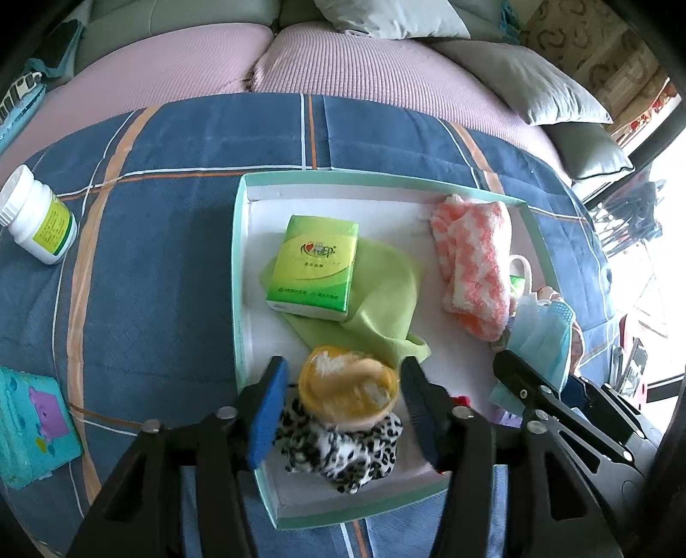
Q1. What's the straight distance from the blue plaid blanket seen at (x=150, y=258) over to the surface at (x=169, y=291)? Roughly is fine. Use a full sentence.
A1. The segment joining the blue plaid blanket seen at (x=150, y=258) and the surface at (x=169, y=291) has a length of 3 cm.

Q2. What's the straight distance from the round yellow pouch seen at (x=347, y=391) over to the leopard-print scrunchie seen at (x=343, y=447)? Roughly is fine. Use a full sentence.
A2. The segment joining the round yellow pouch seen at (x=347, y=391) and the leopard-print scrunchie seen at (x=343, y=447) has a length of 3 cm.

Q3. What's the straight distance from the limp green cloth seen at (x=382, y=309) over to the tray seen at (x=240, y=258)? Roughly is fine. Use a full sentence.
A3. The segment joining the limp green cloth seen at (x=382, y=309) and the tray seen at (x=240, y=258) has a length of 9 cm.

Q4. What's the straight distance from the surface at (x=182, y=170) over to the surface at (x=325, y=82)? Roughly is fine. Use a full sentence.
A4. The segment joining the surface at (x=182, y=170) and the surface at (x=325, y=82) has a length of 24 cm.

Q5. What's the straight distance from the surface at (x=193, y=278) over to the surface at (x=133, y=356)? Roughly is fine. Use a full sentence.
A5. The segment joining the surface at (x=193, y=278) and the surface at (x=133, y=356) has a length of 7 cm.

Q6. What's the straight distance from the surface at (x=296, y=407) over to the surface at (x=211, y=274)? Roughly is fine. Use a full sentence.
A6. The segment joining the surface at (x=296, y=407) and the surface at (x=211, y=274) has a length of 9 cm.

